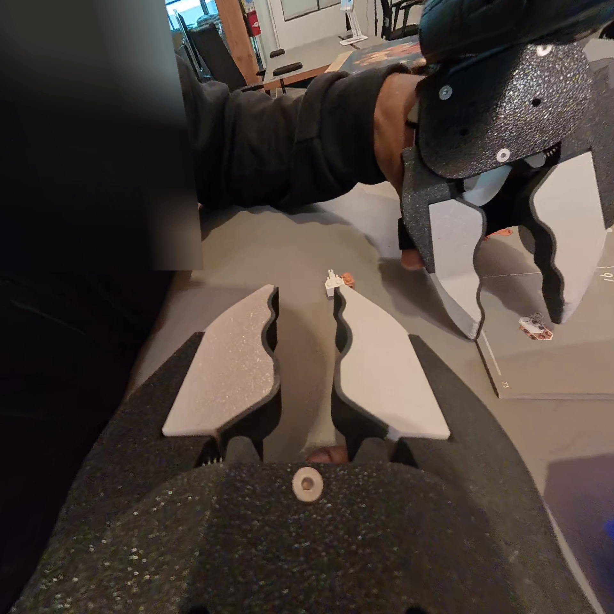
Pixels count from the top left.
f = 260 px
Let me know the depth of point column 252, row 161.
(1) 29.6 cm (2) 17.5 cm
1
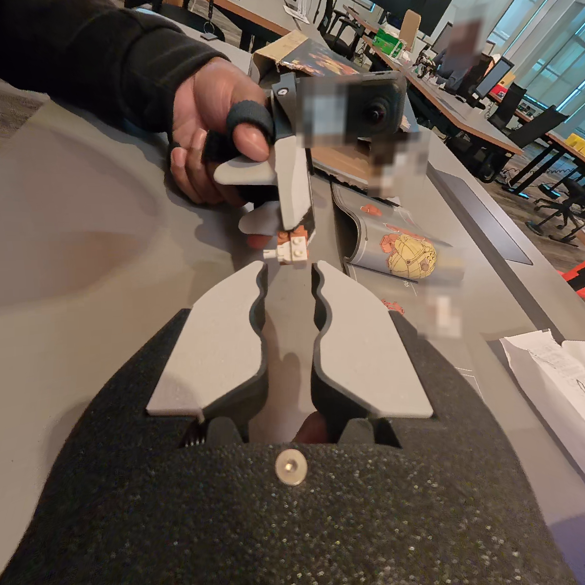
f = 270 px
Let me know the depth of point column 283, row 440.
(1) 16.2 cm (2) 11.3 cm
1
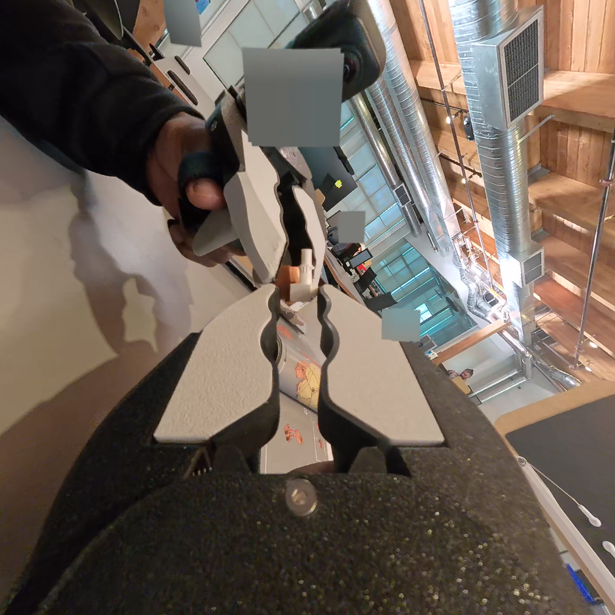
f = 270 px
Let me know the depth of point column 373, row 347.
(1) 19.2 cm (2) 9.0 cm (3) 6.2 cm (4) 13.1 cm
2
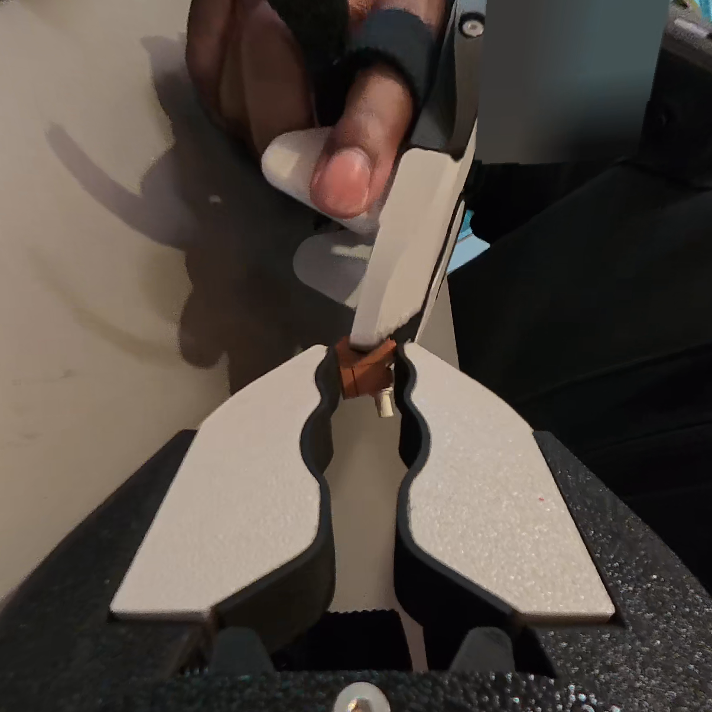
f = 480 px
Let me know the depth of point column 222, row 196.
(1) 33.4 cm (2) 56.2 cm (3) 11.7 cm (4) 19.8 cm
4
